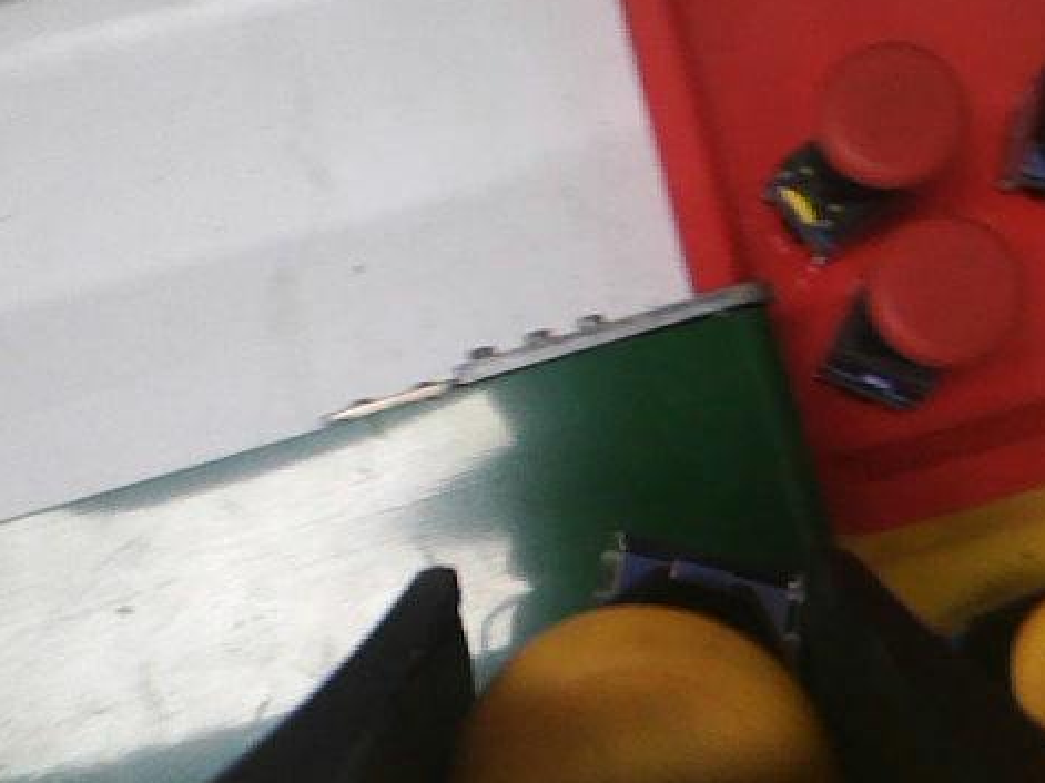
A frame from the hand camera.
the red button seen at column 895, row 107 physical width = 35 millimeters.
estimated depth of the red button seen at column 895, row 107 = 270 millimeters.
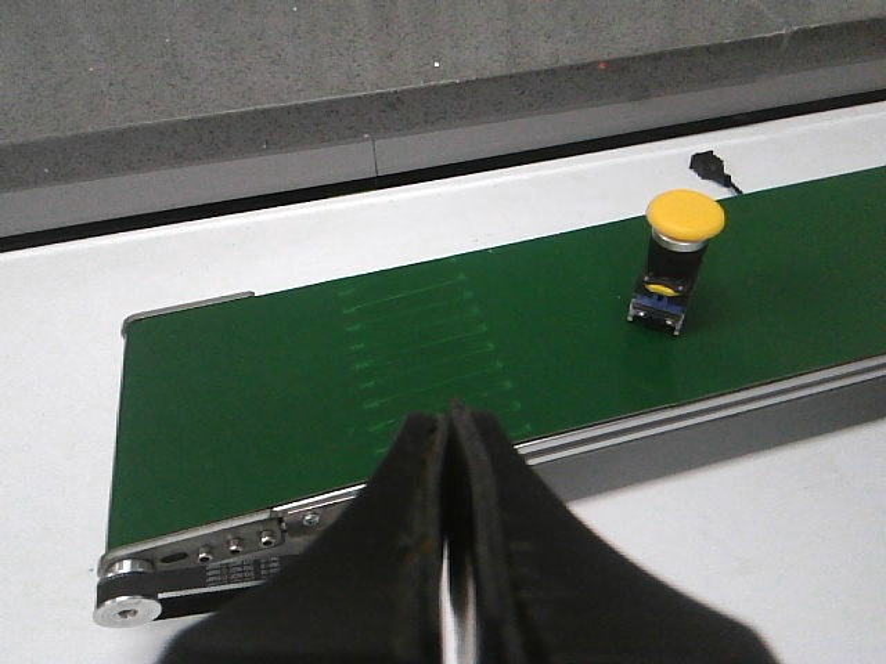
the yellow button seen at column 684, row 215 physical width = 37 millimeters.
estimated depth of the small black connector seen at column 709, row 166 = 599 millimeters.
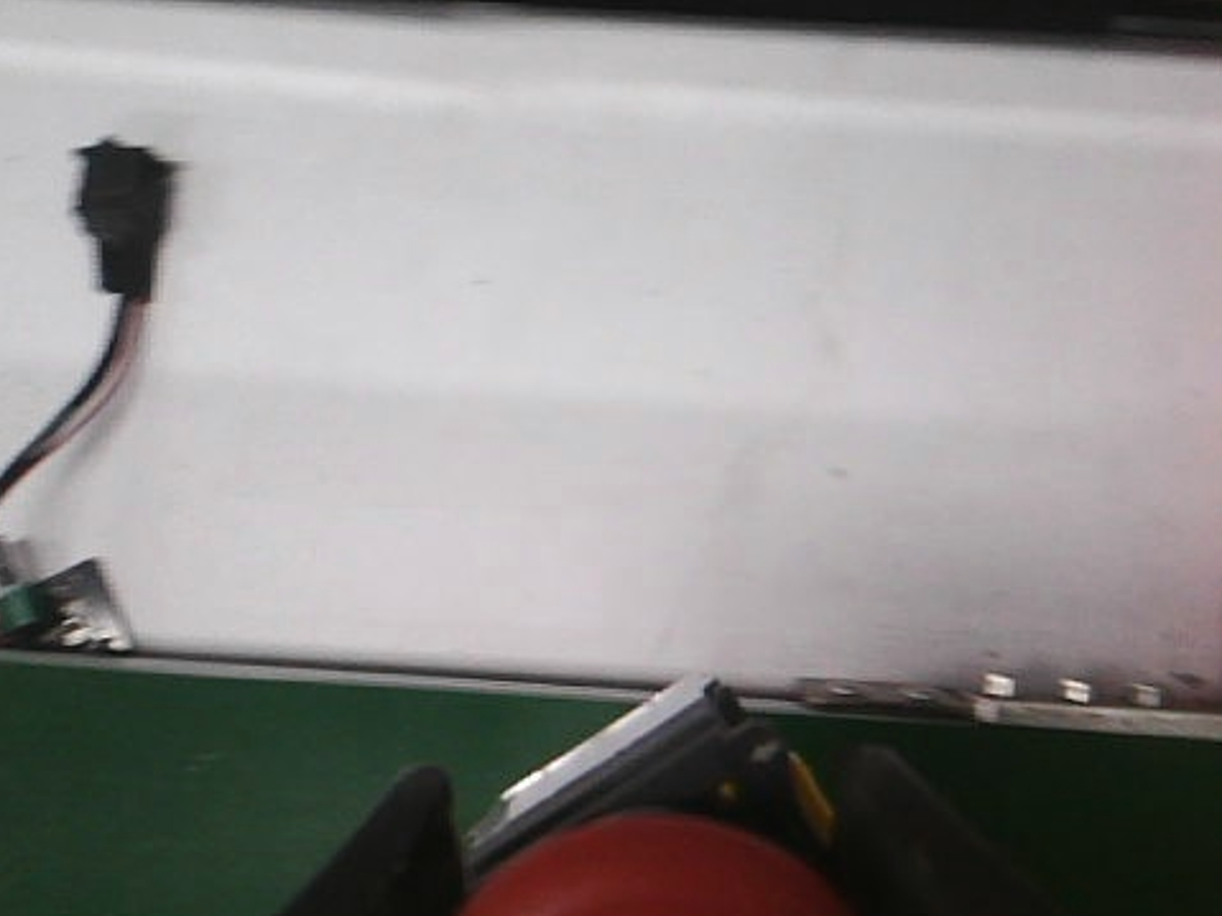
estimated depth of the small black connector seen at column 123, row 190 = 329 millimeters.
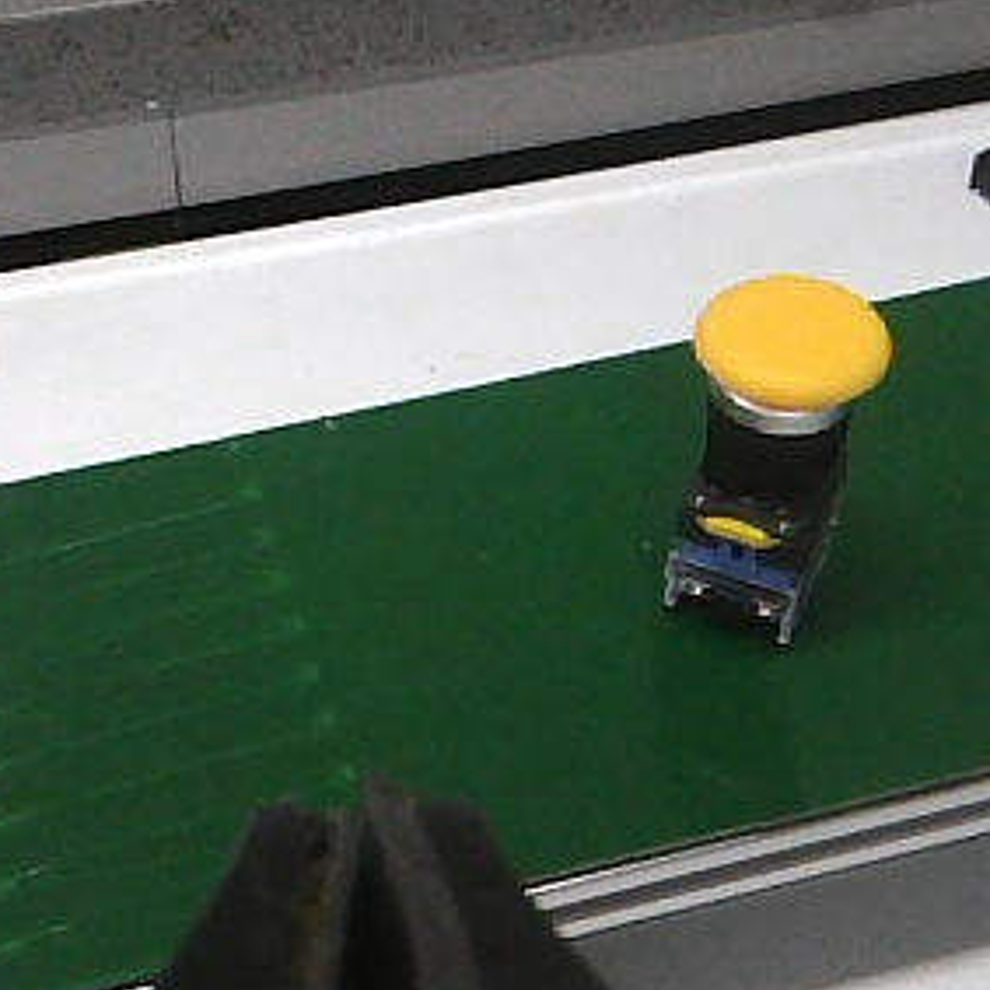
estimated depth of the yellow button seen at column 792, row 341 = 317 millimeters.
